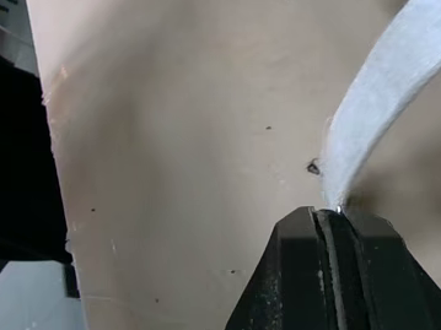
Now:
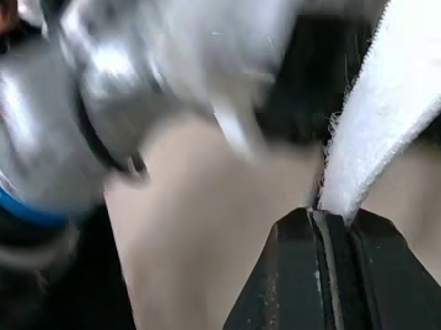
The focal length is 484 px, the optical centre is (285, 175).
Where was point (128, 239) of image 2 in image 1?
[54, 59]
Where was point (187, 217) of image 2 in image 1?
[123, 24]
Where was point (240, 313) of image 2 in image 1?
on the gripper
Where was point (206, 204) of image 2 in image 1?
[148, 6]
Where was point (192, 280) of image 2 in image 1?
[122, 92]
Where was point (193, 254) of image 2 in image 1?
[127, 64]
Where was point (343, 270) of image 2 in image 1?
on the gripper
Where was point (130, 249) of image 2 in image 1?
[55, 70]
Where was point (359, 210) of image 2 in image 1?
on the gripper
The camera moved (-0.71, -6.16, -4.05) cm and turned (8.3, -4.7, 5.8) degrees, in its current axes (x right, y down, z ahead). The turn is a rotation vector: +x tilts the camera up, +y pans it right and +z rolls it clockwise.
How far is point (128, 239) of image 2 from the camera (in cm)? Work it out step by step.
In image 1: (54, 59)
Lens distortion: small
Without the rotation = (54, 59) rotated by (-8.3, 4.7, -5.8) degrees = (99, 154)
Parallax in y = 154 - 239 = -85 px
Pixels from centre = 154 - 175 = -21 px
Depth = (focal length * move down - pixels from centre * move ahead) / parallax = (484 * (-6.16) - (-21) * (-4.05)) / (-85) = (-2981.44 - 85.05) / (-85) = -3066.49 / (-85) = 36.1 cm
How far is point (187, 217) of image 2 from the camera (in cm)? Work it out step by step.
In image 1: (123, 24)
Lens distortion: small
Without the rotation = (123, 24) rotated by (-8.3, 4.7, -5.8) degrees = (160, 115)
Parallax in y = 115 - 217 = -102 px
Pixels from centre = 115 - 175 = -60 px
Depth = (focal length * move down - pixels from centre * move ahead) / parallax = (484 * (-6.16) - (-60) * (-4.05)) / (-102) = (-2981.44 - 243) / (-102) = -3224.44 / (-102) = 31.6 cm
